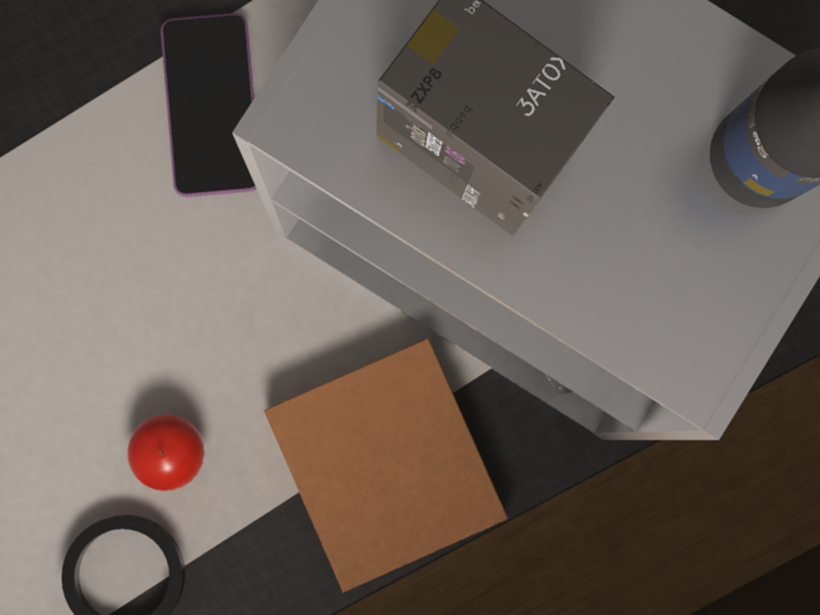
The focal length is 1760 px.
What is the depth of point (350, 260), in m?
1.45
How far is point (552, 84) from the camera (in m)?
0.83
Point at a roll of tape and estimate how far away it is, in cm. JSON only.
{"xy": [122, 523], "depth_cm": 141.7}
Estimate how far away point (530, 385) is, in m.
1.45
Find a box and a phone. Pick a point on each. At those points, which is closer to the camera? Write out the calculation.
Box: pixel (486, 108), depth ≈ 83.2 cm
Phone: pixel (207, 102), depth ≈ 146.0 cm
Compare the depths: 83.2 < 146.0
Closer to the camera: box
